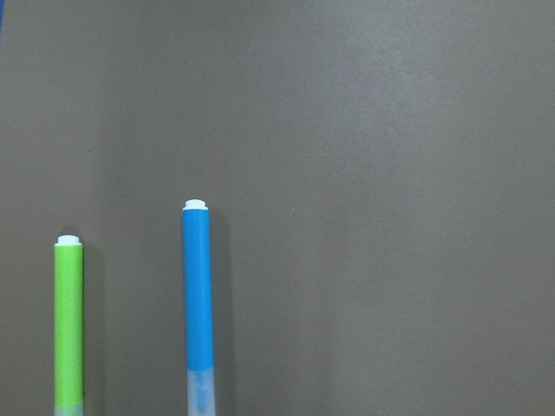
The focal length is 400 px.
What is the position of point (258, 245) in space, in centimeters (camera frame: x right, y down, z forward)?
(-1.2, 2.4, 24.7)

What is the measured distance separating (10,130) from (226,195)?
151 millimetres

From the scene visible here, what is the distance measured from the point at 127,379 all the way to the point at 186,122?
163 millimetres

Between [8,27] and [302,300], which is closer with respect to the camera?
[302,300]

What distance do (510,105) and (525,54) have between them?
1.41 inches

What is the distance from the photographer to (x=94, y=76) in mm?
265

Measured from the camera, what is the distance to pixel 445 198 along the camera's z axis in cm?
24.6

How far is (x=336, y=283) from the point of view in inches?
9.57

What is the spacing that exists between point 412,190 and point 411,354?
0.10 m

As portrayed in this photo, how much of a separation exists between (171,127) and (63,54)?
0.09 metres

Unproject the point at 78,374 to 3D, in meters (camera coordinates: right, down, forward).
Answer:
(-0.117, 0.099, 0.235)

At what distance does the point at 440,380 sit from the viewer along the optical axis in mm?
235

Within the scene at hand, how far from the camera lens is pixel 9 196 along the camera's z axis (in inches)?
10.17

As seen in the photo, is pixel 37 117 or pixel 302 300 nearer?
pixel 302 300

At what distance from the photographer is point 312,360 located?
239 millimetres

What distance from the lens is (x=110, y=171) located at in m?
0.26

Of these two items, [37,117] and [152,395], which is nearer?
[152,395]

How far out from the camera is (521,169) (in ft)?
0.81

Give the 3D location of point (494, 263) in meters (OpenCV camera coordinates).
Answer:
(0.131, 0.034, 0.241)

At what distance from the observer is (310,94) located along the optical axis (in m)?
0.26
